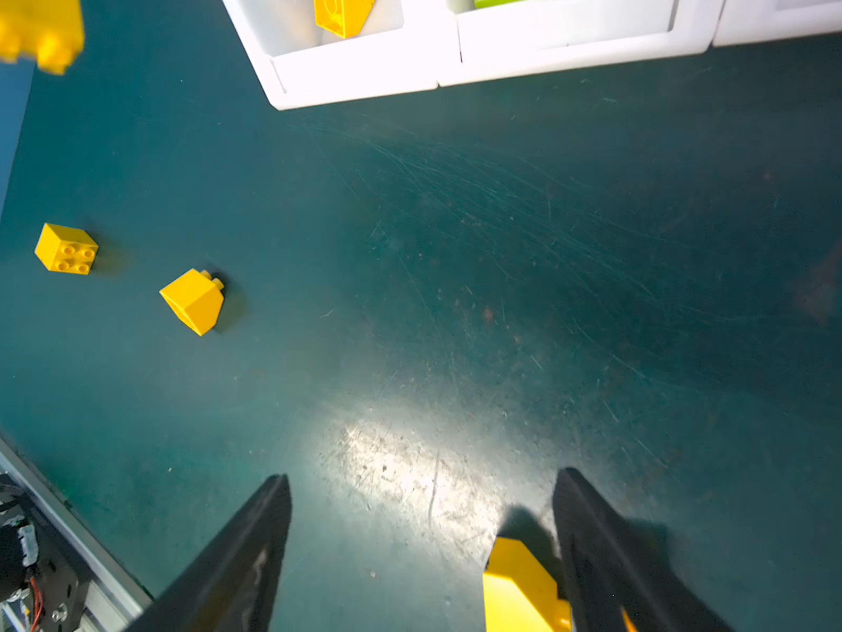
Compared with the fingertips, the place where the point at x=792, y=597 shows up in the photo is lower.
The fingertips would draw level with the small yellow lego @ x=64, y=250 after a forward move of 26.4 cm.
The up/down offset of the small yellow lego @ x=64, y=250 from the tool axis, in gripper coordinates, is 2.5 cm down.
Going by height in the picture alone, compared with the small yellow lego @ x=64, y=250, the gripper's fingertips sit lower.
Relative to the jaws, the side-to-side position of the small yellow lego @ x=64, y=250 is 33.6 cm left.
